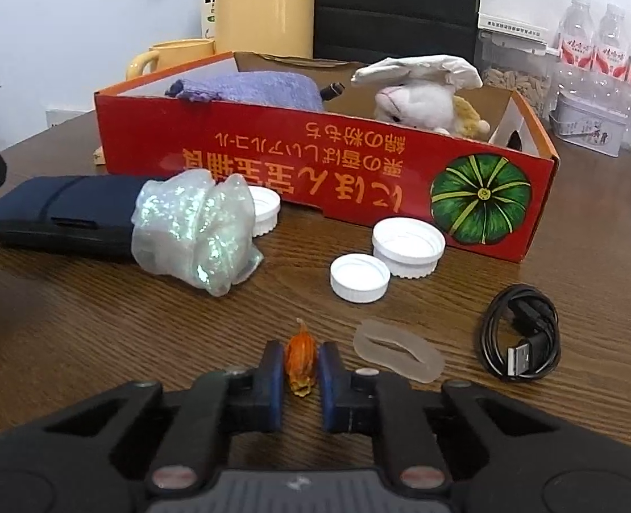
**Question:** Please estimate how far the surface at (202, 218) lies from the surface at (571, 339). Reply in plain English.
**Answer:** The estimated distance from the surface at (571, 339) to the surface at (202, 218) is 19.5 cm.

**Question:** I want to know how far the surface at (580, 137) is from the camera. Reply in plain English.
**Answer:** From the viewpoint of this photo, the surface at (580, 137) is 49.3 cm away.

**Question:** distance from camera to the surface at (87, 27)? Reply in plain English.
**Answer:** The z-distance from the camera to the surface at (87, 27) is 89.4 cm.

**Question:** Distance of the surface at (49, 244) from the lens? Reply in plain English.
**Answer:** The camera sees the surface at (49, 244) at a depth of 21.9 cm.

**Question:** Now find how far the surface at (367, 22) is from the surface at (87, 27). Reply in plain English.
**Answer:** Measured point to point, the surface at (87, 27) and the surface at (367, 22) are 81.0 cm apart.

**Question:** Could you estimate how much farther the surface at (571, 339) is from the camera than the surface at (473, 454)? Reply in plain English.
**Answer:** The front-to-back separation from the surface at (473, 454) back to the surface at (571, 339) is 12.4 cm.

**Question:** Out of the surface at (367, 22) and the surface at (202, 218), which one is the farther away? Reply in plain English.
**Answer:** As for the surface at (367, 22) and the surface at (202, 218), the farther away is the surface at (367, 22).

